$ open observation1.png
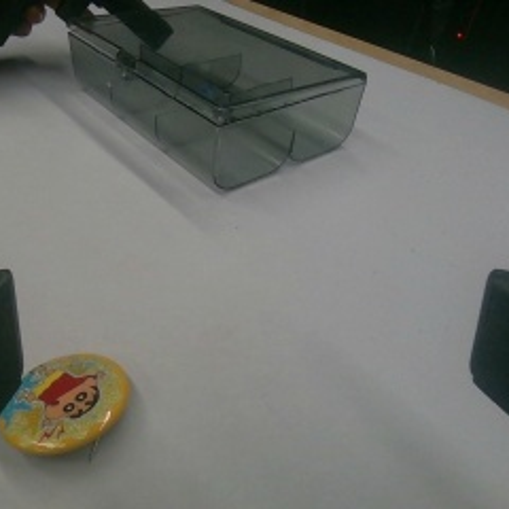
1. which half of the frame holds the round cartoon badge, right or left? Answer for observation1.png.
left
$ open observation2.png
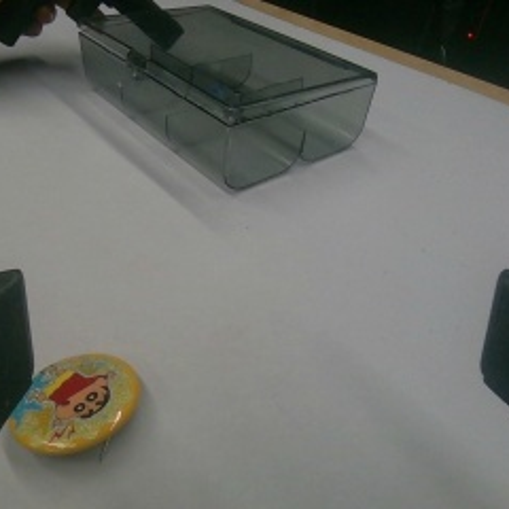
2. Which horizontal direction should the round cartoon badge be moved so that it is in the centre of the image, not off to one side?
right
